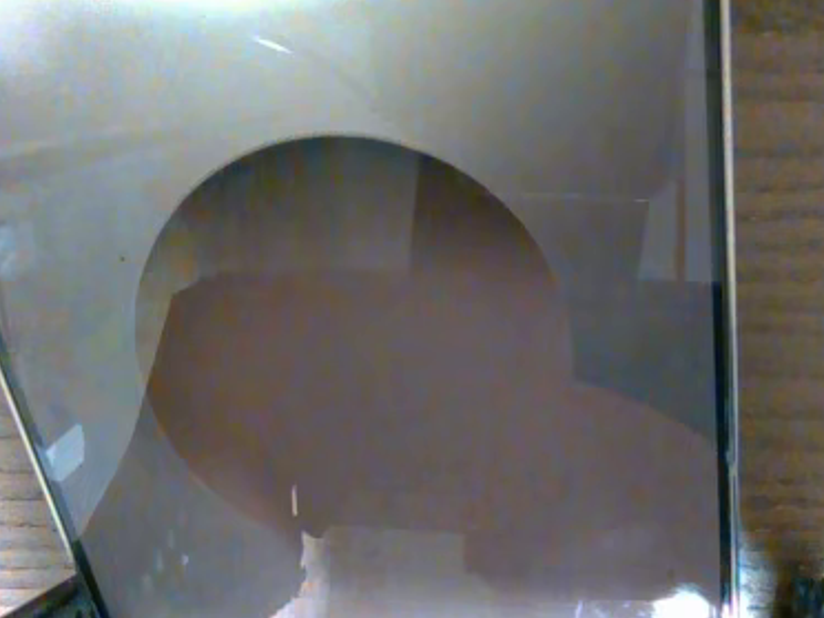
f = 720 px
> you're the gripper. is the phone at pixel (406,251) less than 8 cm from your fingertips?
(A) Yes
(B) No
(A)
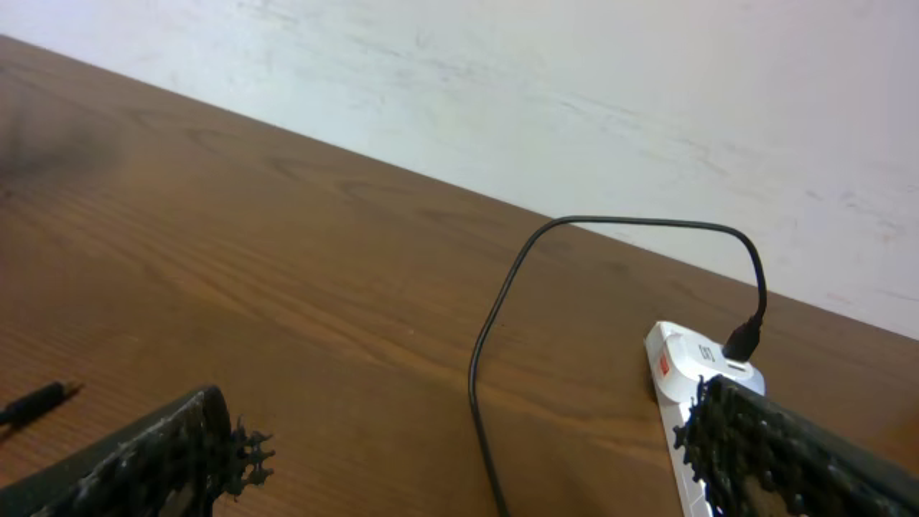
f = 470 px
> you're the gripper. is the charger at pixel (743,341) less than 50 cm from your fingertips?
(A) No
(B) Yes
(B)
